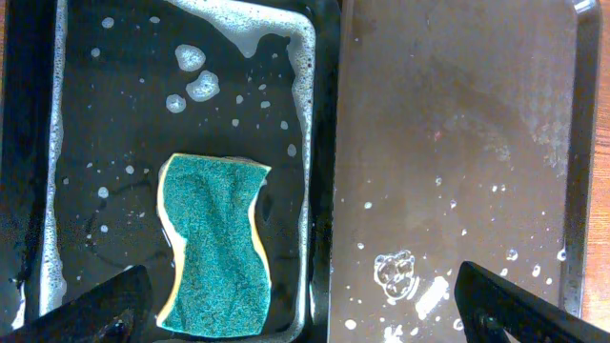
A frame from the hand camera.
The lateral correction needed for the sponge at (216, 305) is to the left.
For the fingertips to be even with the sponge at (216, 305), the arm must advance 84 millimeters.
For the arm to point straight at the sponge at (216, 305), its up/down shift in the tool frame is 109 millimeters down.
